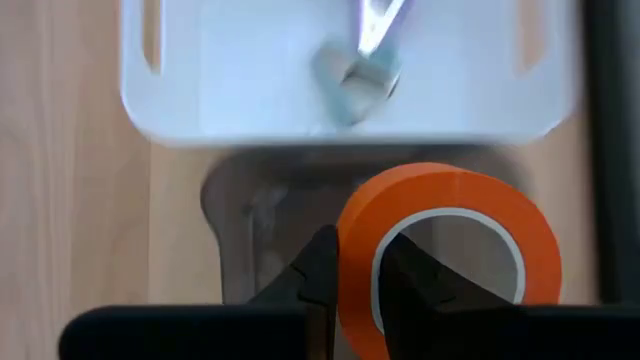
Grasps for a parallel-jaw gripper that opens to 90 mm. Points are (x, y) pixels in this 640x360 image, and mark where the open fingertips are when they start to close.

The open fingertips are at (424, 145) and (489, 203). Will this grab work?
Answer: No

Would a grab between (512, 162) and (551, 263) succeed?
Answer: No

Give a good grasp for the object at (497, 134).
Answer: [[490, 107], [514, 163]]

